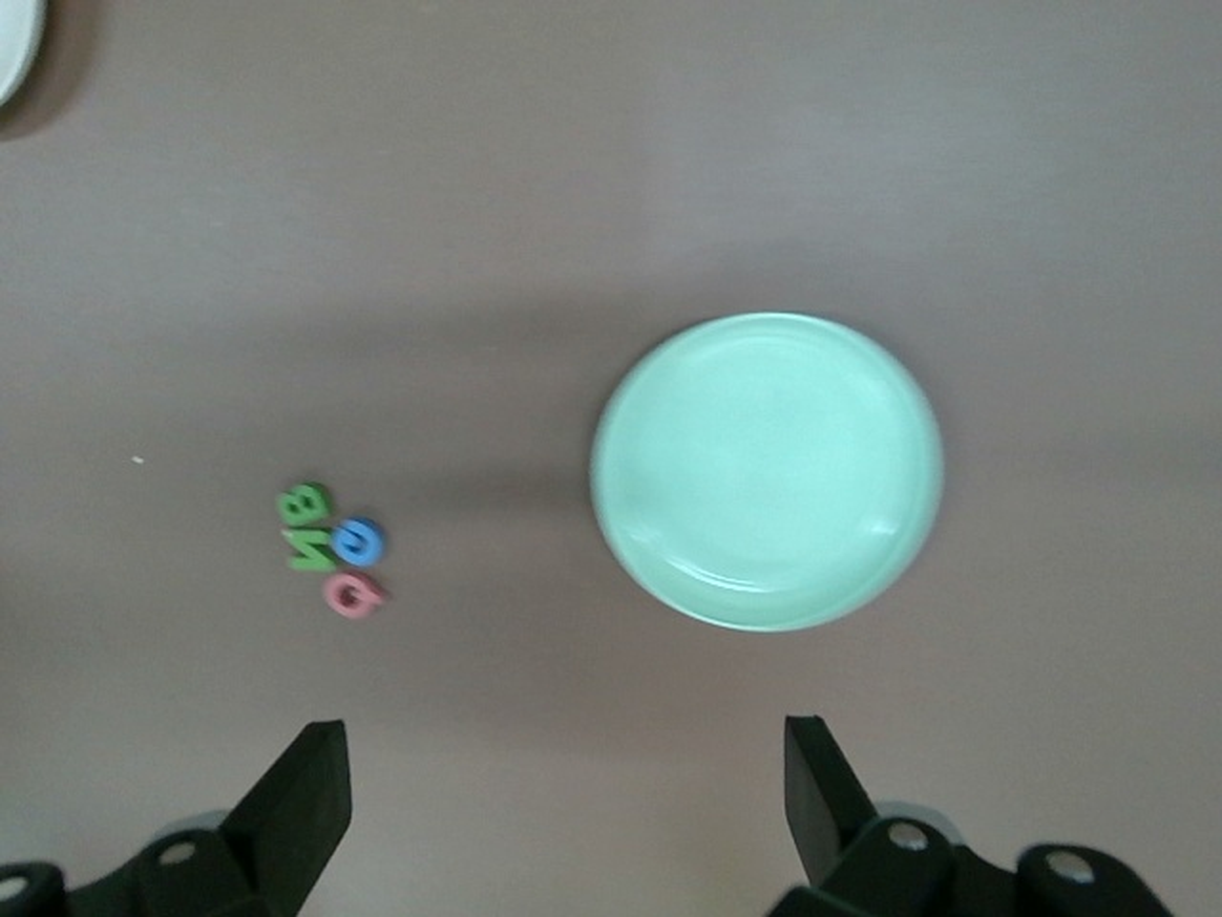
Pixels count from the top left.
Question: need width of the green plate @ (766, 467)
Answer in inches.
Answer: 8.0

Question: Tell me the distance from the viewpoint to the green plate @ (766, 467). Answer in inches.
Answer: 18.0

